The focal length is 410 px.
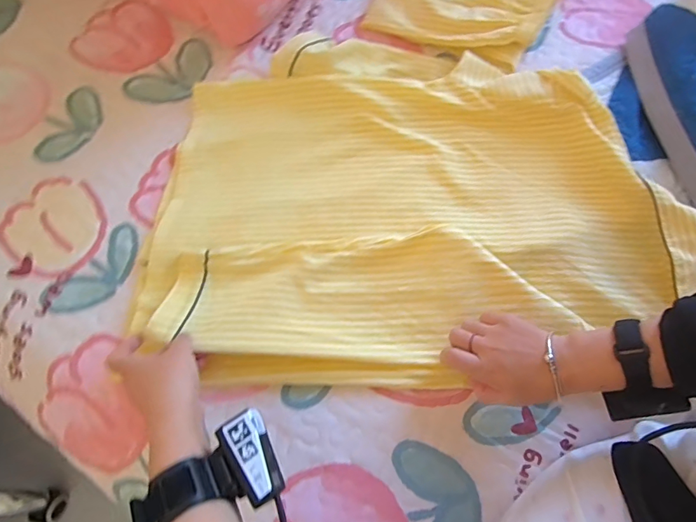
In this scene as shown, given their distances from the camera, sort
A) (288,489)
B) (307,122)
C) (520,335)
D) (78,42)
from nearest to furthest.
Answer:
(520,335), (288,489), (307,122), (78,42)

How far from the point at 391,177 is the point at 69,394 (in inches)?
17.66

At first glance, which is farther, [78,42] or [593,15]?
[78,42]

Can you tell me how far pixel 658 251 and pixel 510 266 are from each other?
182mm

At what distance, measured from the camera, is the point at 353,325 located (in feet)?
1.612

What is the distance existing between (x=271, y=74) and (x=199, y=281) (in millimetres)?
298

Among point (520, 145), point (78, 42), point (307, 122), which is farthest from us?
point (78, 42)

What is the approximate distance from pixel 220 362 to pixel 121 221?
0.786ft

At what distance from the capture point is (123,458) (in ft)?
1.656

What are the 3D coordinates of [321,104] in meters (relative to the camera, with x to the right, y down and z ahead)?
(-0.033, -0.221, 0.568)

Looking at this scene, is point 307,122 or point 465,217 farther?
point 307,122

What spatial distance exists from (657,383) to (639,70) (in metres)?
0.421

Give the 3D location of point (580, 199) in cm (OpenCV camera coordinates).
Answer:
(29.7, -7.8, 48.3)

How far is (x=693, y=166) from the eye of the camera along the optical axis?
0.450 meters

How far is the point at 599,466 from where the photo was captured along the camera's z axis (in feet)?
1.223

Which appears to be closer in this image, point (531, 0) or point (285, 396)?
point (285, 396)

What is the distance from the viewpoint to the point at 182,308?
1.652 feet

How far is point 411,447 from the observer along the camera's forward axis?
45.6cm

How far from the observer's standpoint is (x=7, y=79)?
0.662m

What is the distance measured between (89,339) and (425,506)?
41.7 centimetres

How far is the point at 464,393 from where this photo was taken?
0.458 m

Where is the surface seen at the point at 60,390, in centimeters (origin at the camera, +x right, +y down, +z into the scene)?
(-31.7, 14.2, 52.6)

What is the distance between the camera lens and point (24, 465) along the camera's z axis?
966 millimetres
